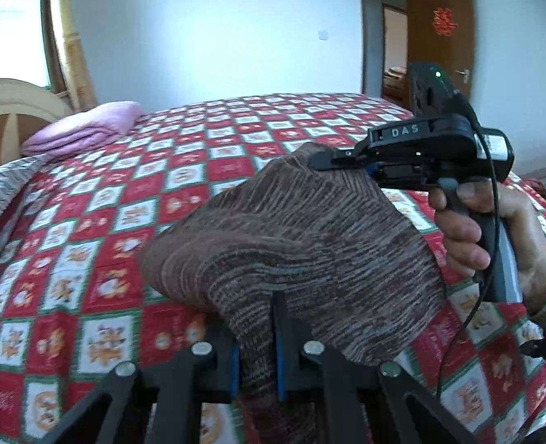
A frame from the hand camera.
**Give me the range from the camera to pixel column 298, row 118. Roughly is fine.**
Around 85 cm

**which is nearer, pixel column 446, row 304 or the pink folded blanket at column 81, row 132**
Pixel column 446, row 304

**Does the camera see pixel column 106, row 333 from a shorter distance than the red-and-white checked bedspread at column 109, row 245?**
Yes

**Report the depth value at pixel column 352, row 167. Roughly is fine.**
Around 23 cm

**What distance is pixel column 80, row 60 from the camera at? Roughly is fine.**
Around 101 cm

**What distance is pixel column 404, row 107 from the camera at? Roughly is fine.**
Around 269 cm

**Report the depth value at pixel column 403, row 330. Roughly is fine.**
Around 15 cm

